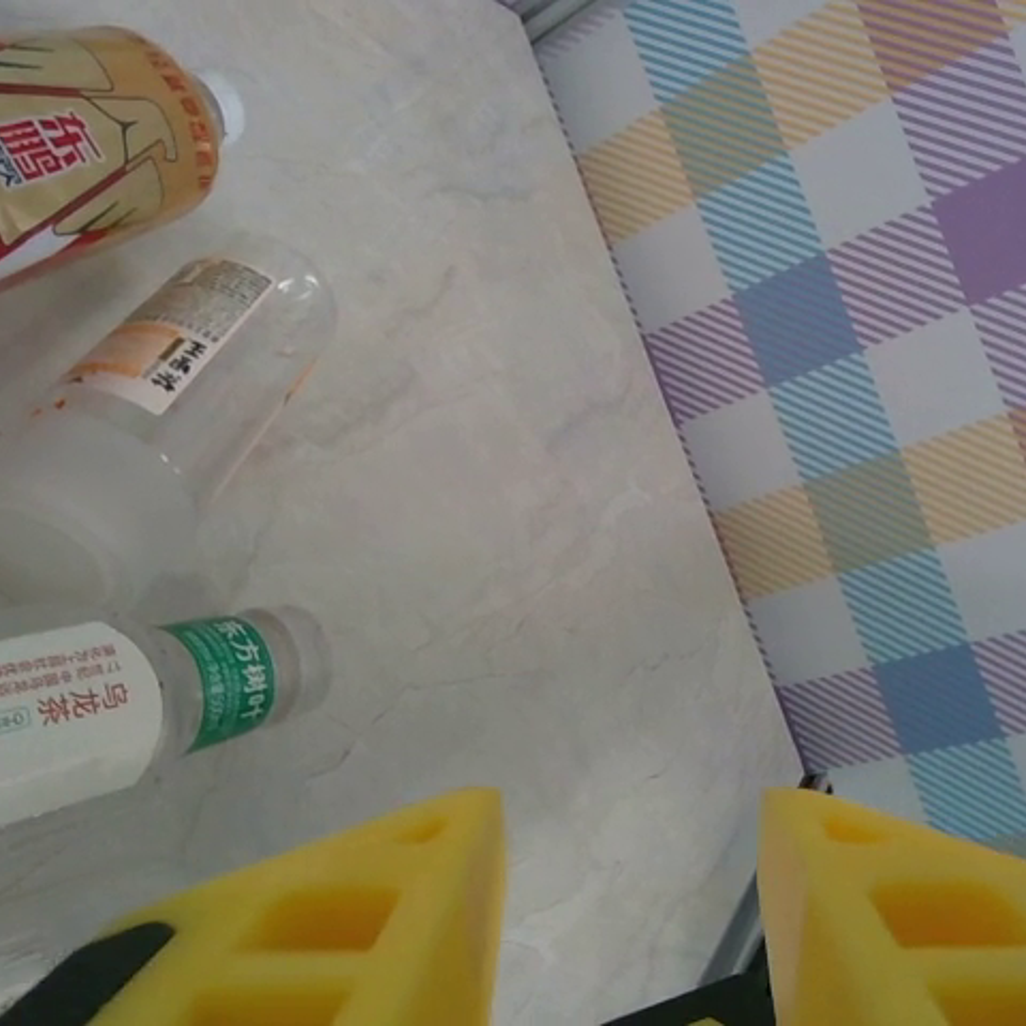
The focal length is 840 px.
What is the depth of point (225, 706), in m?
0.253
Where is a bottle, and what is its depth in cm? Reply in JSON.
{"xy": [84, 503], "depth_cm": 23.0}
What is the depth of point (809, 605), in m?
0.756
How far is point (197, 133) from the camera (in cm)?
29.4
